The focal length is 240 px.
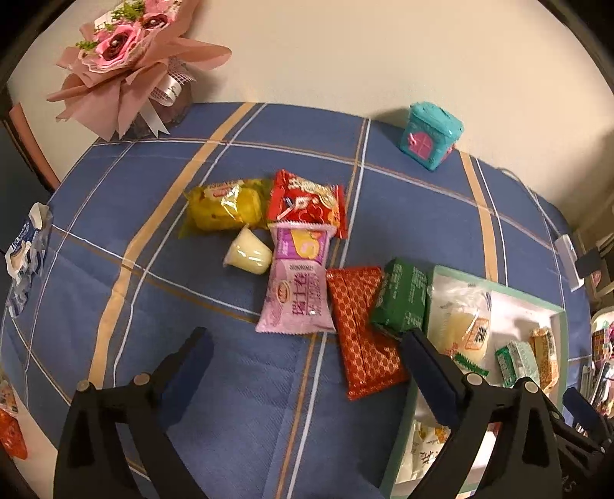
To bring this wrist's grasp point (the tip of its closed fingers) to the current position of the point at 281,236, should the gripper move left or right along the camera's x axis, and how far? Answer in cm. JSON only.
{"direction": "left", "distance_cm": 2.2}

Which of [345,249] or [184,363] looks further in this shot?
[345,249]

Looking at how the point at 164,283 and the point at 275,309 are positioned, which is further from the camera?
the point at 164,283

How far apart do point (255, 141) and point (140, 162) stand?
211 mm

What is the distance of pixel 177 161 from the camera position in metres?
0.304

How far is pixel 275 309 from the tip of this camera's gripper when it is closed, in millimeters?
64

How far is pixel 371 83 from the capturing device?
1.035ft

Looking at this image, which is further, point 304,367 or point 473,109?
point 473,109

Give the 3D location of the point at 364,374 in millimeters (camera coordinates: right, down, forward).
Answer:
(50, 94, 182)

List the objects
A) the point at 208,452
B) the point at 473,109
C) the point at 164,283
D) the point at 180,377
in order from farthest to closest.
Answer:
the point at 473,109 → the point at 164,283 → the point at 208,452 → the point at 180,377

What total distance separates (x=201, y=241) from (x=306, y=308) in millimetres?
142

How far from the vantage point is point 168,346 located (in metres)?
0.191

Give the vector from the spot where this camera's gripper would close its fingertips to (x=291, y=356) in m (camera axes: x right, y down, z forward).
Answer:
(-0.013, 0.047, 0.067)

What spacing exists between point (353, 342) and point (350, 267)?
0.078 meters

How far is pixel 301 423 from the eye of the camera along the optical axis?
171 millimetres

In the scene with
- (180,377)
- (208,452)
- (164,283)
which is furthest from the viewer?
(164,283)

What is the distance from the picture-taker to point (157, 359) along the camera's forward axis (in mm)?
184

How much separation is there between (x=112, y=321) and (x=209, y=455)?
0.576ft

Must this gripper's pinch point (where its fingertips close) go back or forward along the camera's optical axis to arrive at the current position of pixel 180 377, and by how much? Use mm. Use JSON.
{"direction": "back", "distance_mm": 59}

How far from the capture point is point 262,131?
0.337m

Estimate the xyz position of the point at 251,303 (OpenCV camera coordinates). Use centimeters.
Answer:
(-5.2, 3.7, 21.8)

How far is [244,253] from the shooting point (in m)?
0.207

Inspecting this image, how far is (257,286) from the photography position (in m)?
0.225

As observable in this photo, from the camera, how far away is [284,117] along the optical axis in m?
0.361

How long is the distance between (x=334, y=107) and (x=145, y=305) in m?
0.442

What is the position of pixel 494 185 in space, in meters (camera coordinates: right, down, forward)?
(0.362, -0.151, 0.328)

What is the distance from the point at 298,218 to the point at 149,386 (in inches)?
7.80
